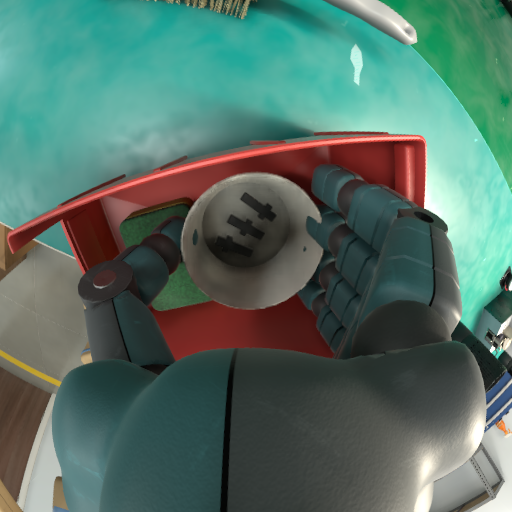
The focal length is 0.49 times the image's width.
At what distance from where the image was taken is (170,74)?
0.17 metres

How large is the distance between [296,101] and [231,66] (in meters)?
0.07

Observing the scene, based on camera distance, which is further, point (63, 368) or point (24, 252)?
point (63, 368)

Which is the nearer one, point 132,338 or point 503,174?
point 132,338

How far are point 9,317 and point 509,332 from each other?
233.6 centimetres

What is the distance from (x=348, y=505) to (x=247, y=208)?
0.18m

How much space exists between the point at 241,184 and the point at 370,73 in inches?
7.12

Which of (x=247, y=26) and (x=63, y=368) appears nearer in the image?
(x=247, y=26)

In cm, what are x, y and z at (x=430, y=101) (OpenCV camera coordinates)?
(20.3, -18.0, 20.1)

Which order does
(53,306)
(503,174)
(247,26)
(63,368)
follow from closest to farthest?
(247,26)
(503,174)
(53,306)
(63,368)

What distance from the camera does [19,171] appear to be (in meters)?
0.17

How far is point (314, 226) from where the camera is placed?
15.5cm

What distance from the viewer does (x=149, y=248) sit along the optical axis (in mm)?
132

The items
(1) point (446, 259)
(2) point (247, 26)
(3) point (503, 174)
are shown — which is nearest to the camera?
(1) point (446, 259)

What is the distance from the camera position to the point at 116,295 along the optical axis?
100 mm

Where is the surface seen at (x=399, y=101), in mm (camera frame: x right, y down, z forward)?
(153, -165, 200)

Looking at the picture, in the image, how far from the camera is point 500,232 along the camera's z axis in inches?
12.24

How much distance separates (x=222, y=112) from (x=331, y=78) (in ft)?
0.36

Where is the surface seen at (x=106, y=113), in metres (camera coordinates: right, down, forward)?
(-0.134, -0.128, 0.170)

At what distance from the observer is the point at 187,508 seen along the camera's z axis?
0.01 meters

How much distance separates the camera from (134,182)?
92 millimetres

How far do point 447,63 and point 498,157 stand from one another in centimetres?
18.6

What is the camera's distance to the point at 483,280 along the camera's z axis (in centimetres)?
35.8
